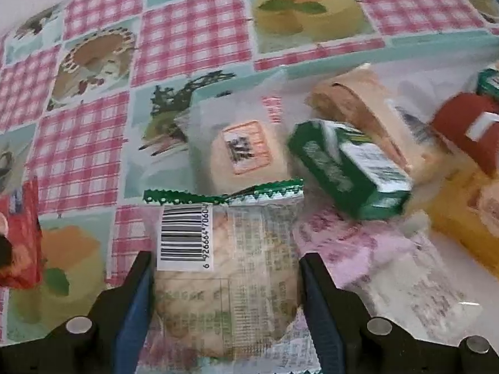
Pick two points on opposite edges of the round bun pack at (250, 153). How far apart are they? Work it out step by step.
Real size: about 4.6 cm
Edges: (209, 165), (283, 145)
Size in the image = sqrt((283 - 209)^2 + (165 - 145)^2) = 77 px
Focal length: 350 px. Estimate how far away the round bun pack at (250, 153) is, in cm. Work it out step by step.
Depth = focal length * real size / size in the image = 350 * 4.6 / 77 = 20.9 cm
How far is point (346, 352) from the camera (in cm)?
6.6
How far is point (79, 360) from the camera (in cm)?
6.4
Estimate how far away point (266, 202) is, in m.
0.119
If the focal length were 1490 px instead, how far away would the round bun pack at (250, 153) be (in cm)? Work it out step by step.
Depth = focal length * real size / size in the image = 1490 * 4.6 / 77 = 89.0 cm
